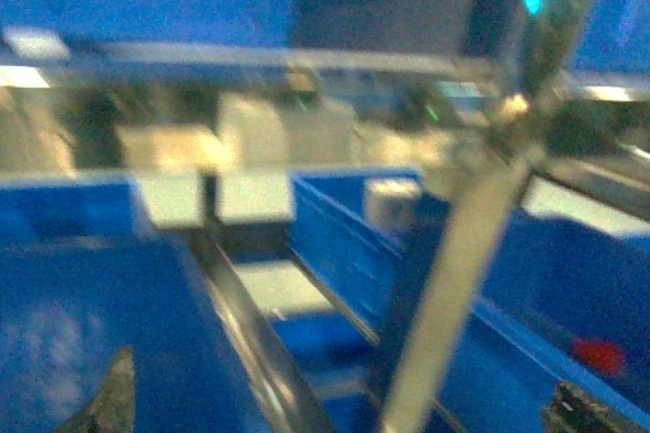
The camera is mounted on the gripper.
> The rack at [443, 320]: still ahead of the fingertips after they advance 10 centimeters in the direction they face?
yes
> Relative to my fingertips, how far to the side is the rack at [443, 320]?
right by 8.7 centimeters
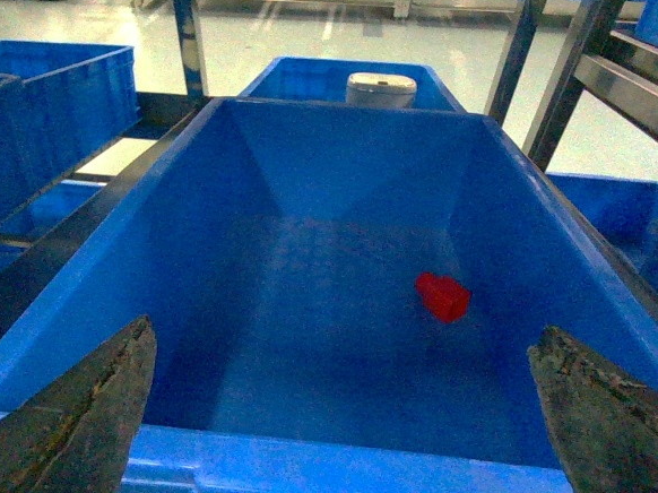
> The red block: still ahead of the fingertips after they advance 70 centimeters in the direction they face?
no
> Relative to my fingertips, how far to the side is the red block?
right by 13.6 centimeters
